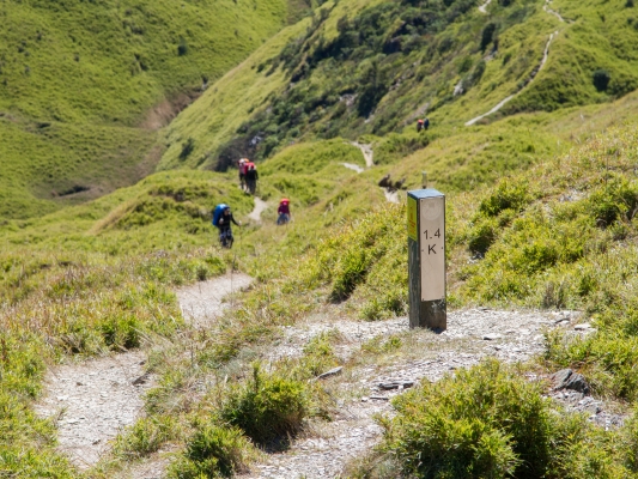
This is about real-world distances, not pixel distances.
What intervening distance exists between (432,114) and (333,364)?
177 feet

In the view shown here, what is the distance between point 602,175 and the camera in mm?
13164

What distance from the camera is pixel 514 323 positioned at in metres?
8.81

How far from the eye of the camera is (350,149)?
1946 inches

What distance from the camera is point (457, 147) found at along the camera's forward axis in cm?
2928

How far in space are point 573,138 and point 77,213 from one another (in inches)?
1263

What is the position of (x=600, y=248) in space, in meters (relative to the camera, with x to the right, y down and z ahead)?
(4.17, 0.13, 11.04)

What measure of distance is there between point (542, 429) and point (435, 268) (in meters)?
3.31

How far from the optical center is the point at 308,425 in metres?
7.01

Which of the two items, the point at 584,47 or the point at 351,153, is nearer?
the point at 351,153

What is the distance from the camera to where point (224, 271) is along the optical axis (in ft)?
57.1

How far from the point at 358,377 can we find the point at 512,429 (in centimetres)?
238

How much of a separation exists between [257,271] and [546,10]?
6290cm

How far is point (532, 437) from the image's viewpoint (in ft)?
19.1

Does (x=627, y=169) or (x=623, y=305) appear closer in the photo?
(x=623, y=305)

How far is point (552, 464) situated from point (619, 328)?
245 cm

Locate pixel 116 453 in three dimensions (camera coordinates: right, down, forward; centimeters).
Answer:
(-195, 206, 710)

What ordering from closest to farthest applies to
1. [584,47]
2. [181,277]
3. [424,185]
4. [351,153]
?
[424,185] < [181,277] < [351,153] < [584,47]

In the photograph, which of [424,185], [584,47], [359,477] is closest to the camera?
[359,477]

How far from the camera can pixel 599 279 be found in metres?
9.40

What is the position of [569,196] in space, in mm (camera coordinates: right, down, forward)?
(4408, -749, 13101)

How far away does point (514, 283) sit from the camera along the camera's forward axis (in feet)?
34.9

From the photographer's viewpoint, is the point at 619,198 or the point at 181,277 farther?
the point at 181,277
